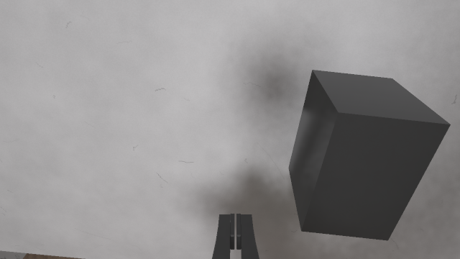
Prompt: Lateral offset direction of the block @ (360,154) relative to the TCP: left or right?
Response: right

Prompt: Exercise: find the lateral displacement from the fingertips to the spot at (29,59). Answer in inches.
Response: 5.9 to the left

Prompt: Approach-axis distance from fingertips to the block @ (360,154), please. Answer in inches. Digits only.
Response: 1.0

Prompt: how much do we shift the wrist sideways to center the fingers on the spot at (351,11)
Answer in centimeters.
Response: 7.3 to the right

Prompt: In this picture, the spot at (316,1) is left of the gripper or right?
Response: right

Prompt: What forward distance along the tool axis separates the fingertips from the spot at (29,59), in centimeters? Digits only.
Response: 10.1

